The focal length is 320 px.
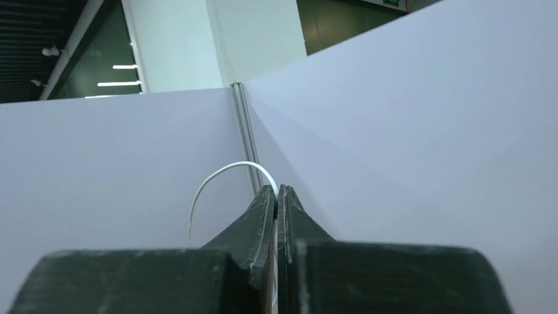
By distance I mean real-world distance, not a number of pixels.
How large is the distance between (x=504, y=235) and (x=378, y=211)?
196 millimetres

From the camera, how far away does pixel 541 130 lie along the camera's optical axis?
1.309 ft

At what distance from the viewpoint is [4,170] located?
560 mm

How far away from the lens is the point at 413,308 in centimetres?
3.0

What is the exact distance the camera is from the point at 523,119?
41.1 cm

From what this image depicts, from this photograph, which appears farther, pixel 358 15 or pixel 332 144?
pixel 358 15

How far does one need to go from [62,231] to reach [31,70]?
343.0cm

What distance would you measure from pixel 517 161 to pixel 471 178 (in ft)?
0.199

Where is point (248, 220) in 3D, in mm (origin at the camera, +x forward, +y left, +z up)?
(100, 10, -20)

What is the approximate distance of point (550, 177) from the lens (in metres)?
0.401

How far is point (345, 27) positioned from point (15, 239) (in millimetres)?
3326

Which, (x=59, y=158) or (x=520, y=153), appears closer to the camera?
(x=520, y=153)

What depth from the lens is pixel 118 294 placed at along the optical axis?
0.031 metres

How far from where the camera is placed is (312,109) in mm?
674

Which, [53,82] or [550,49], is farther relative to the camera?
[53,82]

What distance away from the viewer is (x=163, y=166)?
73.0 centimetres

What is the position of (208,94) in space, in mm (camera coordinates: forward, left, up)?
(812, 182, 159)

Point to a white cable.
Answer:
(246, 163)
